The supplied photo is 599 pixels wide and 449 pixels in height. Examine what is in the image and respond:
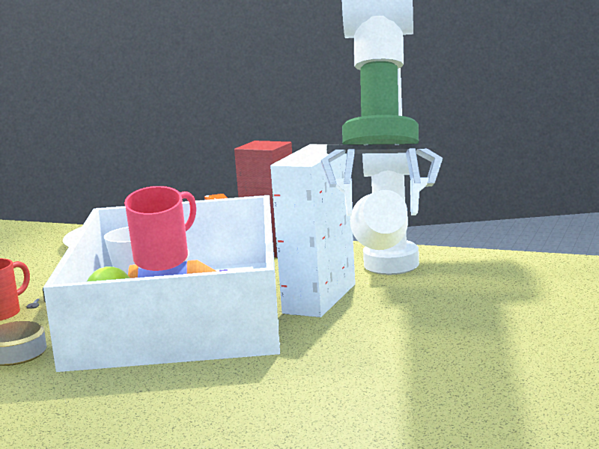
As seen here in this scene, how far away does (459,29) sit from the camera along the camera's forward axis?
4.047 meters

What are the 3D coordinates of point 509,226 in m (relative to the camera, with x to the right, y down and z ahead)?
(0.931, 0.008, 4.180)

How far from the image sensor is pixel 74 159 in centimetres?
413.4

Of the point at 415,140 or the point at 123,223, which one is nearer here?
the point at 415,140

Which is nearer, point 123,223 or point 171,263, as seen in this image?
point 171,263

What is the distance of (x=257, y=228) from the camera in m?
1.624

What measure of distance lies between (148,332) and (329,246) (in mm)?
306

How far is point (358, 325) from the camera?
134.6cm

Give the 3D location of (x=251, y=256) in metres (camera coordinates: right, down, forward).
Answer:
(-0.084, 0.055, 1.637)

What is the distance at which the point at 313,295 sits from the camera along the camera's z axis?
1377 millimetres

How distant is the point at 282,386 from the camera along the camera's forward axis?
1.171 meters

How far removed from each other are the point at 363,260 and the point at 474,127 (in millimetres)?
2674

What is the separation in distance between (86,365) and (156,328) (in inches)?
4.25

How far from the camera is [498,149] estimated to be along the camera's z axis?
165.27 inches

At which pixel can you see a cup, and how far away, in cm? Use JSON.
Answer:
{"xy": [379, 220], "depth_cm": 98.1}

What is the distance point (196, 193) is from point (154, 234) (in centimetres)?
285.9

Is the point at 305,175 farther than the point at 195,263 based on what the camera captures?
No

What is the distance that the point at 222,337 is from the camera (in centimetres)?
125.6
